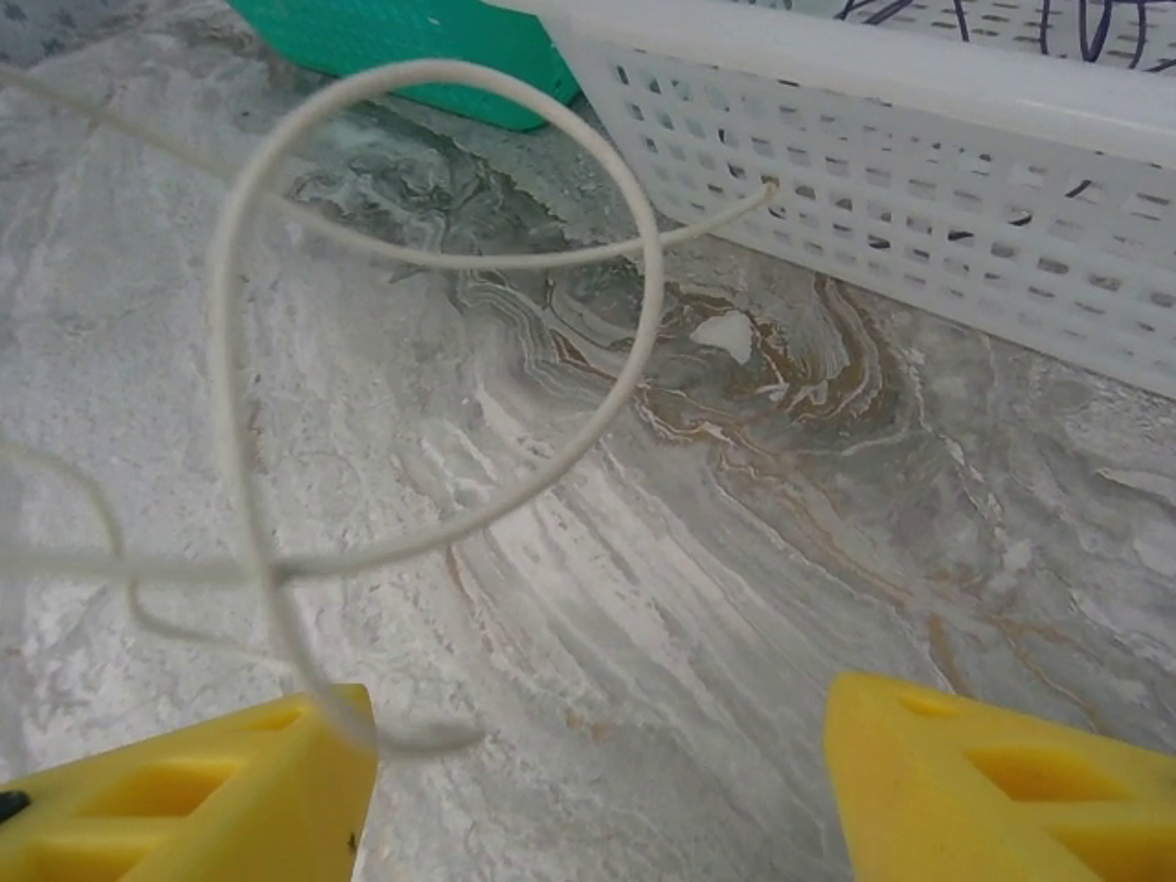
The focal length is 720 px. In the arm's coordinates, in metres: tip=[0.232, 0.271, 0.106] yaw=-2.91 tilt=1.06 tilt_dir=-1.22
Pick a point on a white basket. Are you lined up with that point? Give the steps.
White basket: at (928, 157)
Going straight down, the gripper lands at: (682, 809)
Offset right in the image: about 0.072 m
Offset up in the image: about 0.112 m
Image right, in the arm's axes = (cos(yaw), sin(yaw)) = (cos(-2.91), sin(-2.91)) = (-0.973, -0.230)
Image up, in the arm's axes = (-sin(yaw), cos(yaw)) = (0.230, -0.973)
Move = offset right * image right + offset up * image up = 0.072 * (-0.973, -0.230) + 0.112 * (0.230, -0.973) = (-0.044, -0.126) m
Target = tip + move = (0.232, 0.271) + (-0.044, -0.126) = (0.188, 0.145) m
Distance to move = sqrt((-0.044)^2 + (-0.126)^2) = 0.133 m
Lined up (within 0.02 m)? 0.133 >= 0.02, so no
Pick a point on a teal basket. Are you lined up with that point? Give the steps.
Teal basket: at (337, 37)
Going straight down, the gripper lands at: (682, 809)
Offset right in the image: about -0.122 m
Offset up in the image: about 0.308 m
Image right, in the arm's axes = (cos(yaw), sin(yaw)) = (cos(-2.91), sin(-2.91)) = (-0.973, -0.230)
Image up, in the arm's axes = (-sin(yaw), cos(yaw)) = (0.230, -0.973)
Move = offset right * image right + offset up * image up = -0.122 * (-0.973, -0.230) + 0.308 * (0.230, -0.973) = (0.190, -0.272) m
Target = tip + move = (0.232, 0.271) + (0.190, -0.272) = (0.422, -0.001) m
Distance to move = sqrt(0.190^2 + (-0.272)^2) = 0.332 m
Lined up (within 0.02 m)? 0.332 >= 0.02, so no
